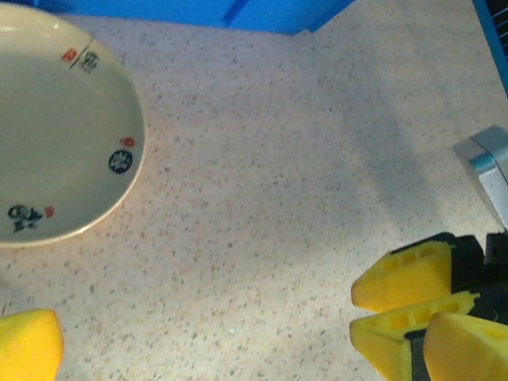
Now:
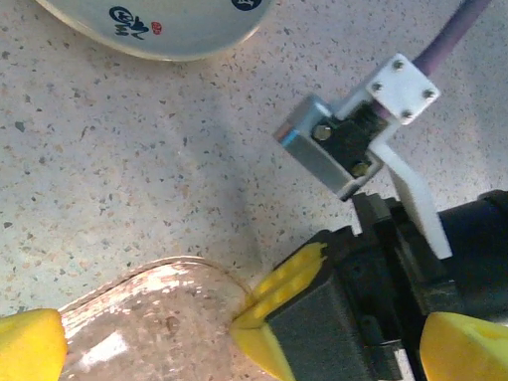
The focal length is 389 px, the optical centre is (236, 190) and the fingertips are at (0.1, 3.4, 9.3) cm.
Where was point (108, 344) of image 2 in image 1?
out of view
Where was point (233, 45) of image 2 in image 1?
[120, 199]
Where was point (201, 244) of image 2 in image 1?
[121, 368]
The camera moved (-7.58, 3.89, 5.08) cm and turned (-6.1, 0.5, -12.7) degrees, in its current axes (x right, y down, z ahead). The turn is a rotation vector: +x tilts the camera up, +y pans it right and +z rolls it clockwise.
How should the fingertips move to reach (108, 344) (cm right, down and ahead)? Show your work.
Match in image 1: out of view, so can't triangulate
Depth by eye ≈ 17.1 cm
Right of the camera = (x − centre x) × depth / focal length = (108 − 236) × 17.1 / 389 = -5.6 cm
Down from the camera = (y − centre y) × depth / focal length = (344 − 190) × 17.1 / 389 = 6.8 cm
Offset = (right, down, depth) − fingertips = (-5.6, 6.8, 17.1) − (0.1, 3.4, 9.3) = (-5.7, 3.4, 7.8) cm
Between the fingers? no
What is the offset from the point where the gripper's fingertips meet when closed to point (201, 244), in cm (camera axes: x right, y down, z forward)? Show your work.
Match in image 1: (121, 368)
Lens distortion: small
Corrected for the turn = (121, 368) rotated by (6.1, -0.5, 12.7) degrees = (91, 292)
Disparity in x = 91 − 201 = -110 px
Pixels from centre = 91 − 236 = -145 px
Depth = (focal length × move right − pixels from centre × move ahead) / disparity = (389 × (-7.58) − (-145) × 5.08) / (-110) = (-2948.62 − (-736.6)) / (-110) = -2212.02 / (-110) = 20.1 cm
Right of the camera = (x − centre x) × depth / focal length = (201 − 236) × 20.1 / 389 = -1.8 cm
Down from the camera = (y − centre y) × depth / focal length = (244 − 190) × 20.1 / 389 = 2.8 cm
Offset = (right, down, depth) − fingertips = (-1.8, 2.8, 20.1) − (0.1, 3.4, 9.3) = (-1.9, -0.6, 10.8) cm
Between the fingers? no
